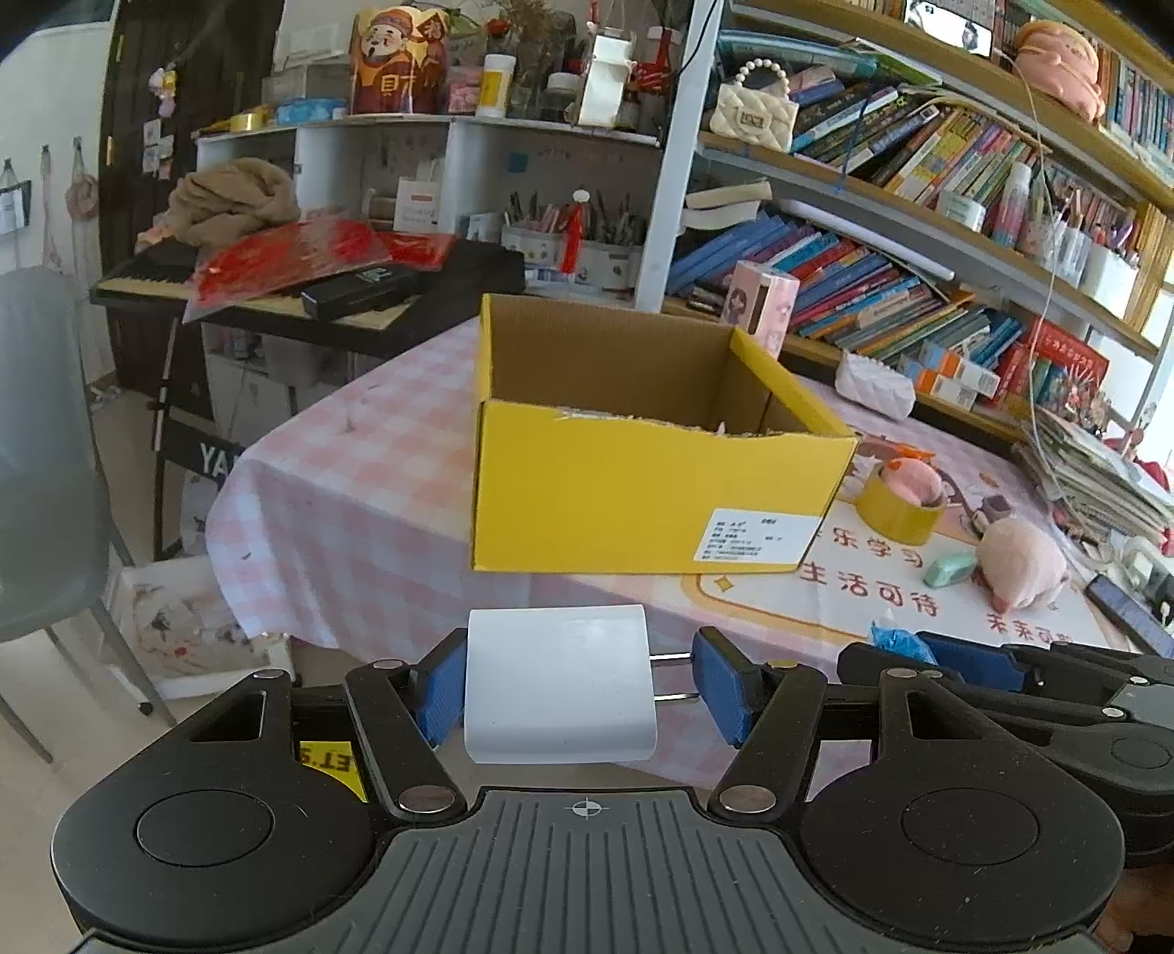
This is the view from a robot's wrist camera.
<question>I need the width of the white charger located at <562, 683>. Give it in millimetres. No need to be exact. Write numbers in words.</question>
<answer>forty-four millimetres</answer>
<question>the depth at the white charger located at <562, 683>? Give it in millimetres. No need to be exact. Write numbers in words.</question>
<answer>one hundred twenty-four millimetres</answer>
